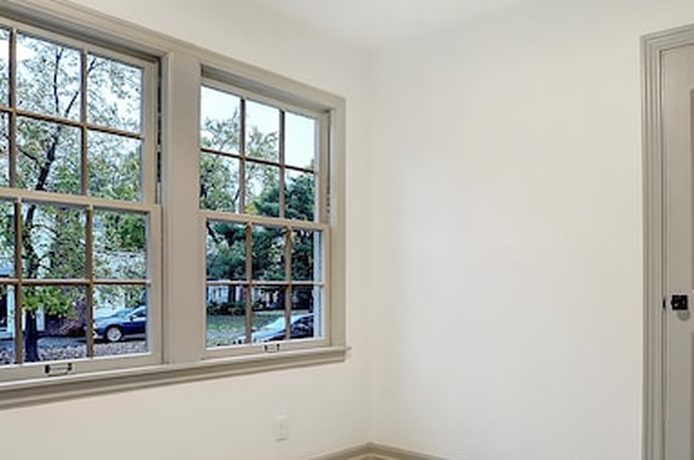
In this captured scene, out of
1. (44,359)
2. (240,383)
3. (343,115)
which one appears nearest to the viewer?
(44,359)

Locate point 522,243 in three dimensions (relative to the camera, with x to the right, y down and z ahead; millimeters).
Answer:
(935, 72, 3181)

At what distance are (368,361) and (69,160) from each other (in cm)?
204

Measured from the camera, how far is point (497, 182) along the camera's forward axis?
10.9ft

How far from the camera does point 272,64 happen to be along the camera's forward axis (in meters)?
3.49

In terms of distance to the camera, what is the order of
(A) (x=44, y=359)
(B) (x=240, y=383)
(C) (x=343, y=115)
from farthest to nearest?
(C) (x=343, y=115) > (B) (x=240, y=383) > (A) (x=44, y=359)

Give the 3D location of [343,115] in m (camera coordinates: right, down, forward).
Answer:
(-0.01, -0.69, 3.85)

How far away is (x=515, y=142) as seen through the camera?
10.7 feet

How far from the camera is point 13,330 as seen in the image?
254 centimetres

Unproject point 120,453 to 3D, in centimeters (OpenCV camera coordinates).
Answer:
(-96, 97, 271)

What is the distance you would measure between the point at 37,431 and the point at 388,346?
6.43ft

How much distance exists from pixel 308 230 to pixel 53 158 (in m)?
1.41

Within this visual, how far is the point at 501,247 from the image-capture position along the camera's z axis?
328 cm

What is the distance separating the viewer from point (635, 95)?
2823 mm

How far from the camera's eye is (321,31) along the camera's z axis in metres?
3.73

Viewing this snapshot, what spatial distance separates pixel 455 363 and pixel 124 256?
1815 millimetres

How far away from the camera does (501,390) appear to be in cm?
322

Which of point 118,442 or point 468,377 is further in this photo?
point 468,377

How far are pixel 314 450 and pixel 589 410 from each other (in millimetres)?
1575

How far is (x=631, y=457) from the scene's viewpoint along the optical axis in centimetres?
268

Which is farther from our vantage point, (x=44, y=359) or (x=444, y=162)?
(x=444, y=162)

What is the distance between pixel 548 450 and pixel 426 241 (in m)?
1.36
